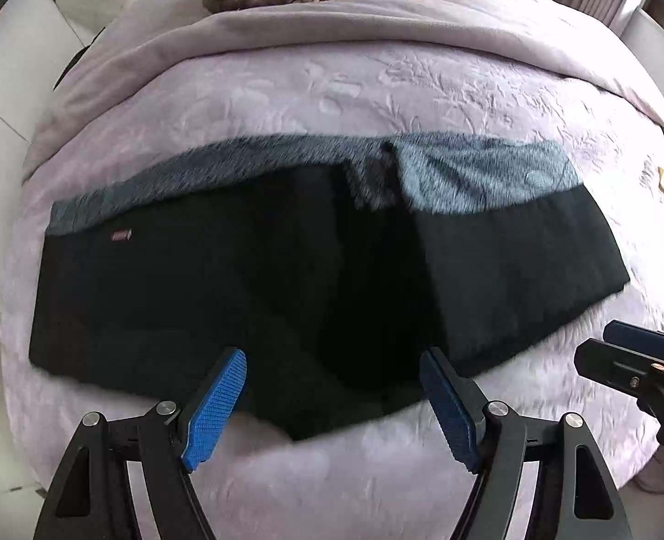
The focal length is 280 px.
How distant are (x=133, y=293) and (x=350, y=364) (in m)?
0.169

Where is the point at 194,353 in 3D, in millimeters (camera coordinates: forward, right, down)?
(171, -94, 56)

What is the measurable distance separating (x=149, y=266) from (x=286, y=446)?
16.3cm

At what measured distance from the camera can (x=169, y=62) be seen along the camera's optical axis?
0.244m

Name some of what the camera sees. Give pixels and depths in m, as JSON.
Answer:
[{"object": "bed", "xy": [376, 90], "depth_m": 0.234}, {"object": "pants", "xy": [284, 274], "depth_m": 0.180}]

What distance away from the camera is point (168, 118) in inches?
8.90

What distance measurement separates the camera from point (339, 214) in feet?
0.584

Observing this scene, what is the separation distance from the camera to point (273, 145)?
0.192 m

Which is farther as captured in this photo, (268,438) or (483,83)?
(483,83)

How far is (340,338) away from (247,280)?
7.1cm

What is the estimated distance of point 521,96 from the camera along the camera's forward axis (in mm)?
237

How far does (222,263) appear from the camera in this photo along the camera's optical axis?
18.5cm

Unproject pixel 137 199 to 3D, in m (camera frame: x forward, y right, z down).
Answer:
(0.191, -0.162, -0.059)

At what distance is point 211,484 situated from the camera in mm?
150

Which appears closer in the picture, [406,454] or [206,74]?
[406,454]

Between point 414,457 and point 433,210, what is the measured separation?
16.4cm

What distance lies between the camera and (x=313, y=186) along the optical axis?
7.16 inches
